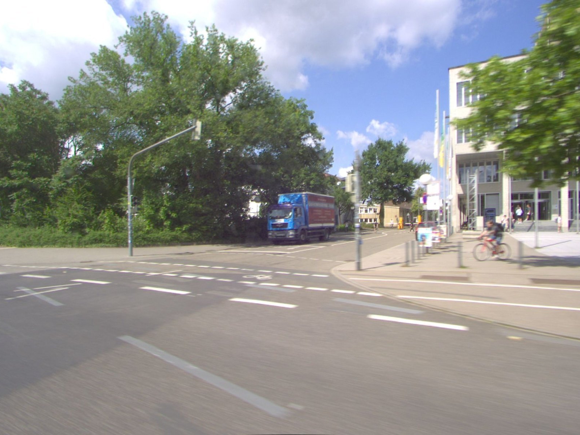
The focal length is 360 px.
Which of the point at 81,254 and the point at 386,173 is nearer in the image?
the point at 81,254

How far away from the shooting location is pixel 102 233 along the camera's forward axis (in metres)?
24.0

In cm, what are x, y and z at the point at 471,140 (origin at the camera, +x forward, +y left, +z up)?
(1095, -554, 228)

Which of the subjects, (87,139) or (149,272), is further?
(87,139)

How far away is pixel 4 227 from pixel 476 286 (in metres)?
32.4

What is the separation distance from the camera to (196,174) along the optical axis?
27.8m

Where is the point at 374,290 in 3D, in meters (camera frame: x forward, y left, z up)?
(8.67, -2.06, -1.72)

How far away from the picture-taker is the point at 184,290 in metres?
8.36

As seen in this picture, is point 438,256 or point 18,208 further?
point 18,208

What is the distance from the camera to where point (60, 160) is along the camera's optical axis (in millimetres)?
26945

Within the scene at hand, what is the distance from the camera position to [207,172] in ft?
92.7

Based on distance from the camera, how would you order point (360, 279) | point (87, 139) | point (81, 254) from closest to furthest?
1. point (360, 279)
2. point (81, 254)
3. point (87, 139)

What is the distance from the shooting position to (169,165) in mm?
27925

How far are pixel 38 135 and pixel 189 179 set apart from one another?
38.9 feet

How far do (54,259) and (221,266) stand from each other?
31.3ft

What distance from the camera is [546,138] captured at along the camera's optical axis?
9.71 meters

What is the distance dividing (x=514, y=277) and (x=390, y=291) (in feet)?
12.4

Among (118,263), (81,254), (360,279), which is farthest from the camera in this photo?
(81,254)

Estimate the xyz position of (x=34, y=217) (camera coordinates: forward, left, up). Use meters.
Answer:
(26.32, 18.92, 0.01)

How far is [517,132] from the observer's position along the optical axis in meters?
10.3

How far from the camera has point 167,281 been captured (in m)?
9.60

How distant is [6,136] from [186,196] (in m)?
14.8

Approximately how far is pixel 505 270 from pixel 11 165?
1444 inches
